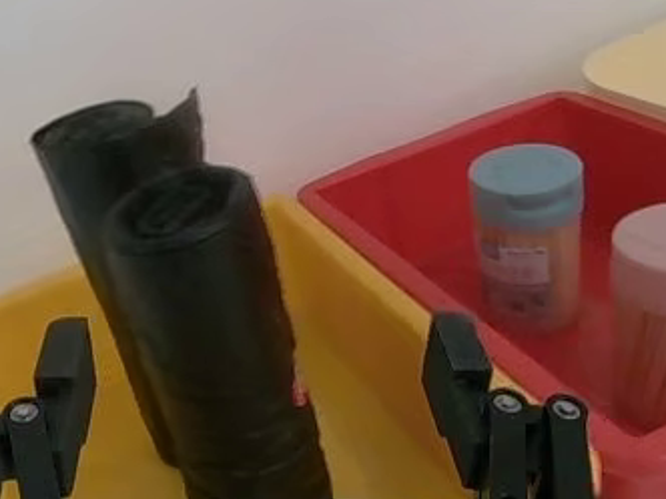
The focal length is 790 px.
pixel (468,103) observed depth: 53.7 cm
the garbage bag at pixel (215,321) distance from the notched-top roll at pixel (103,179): 9.5 cm
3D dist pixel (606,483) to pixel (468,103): 32.8 cm
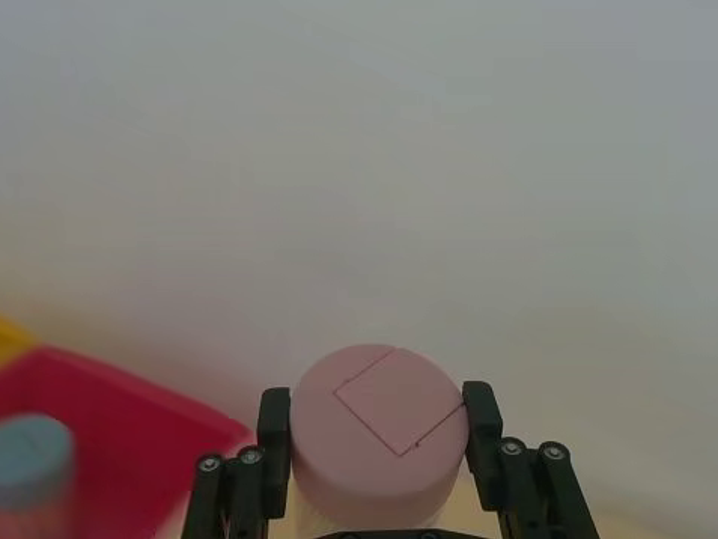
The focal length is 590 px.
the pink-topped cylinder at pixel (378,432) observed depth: 15.5 cm
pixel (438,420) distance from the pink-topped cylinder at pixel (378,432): 1.7 cm
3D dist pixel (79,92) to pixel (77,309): 18.0 cm
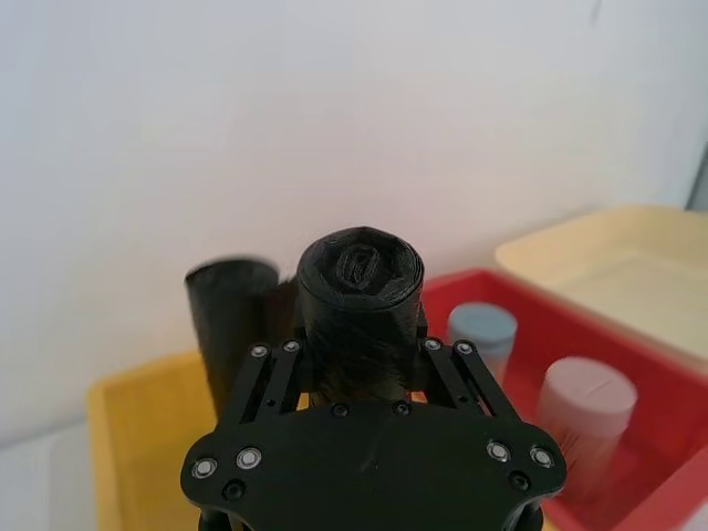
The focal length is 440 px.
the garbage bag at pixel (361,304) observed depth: 13.4 cm
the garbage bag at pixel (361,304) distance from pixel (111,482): 18.9 cm
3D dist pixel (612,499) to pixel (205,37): 40.3 cm
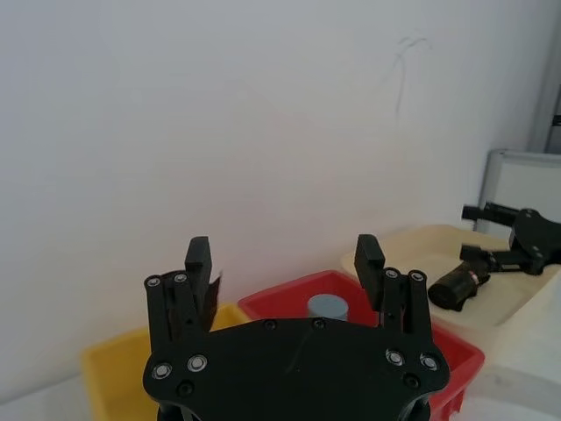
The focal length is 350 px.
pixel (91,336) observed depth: 41.7 cm
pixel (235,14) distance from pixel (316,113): 19.0 cm
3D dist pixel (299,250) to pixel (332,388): 49.1 cm
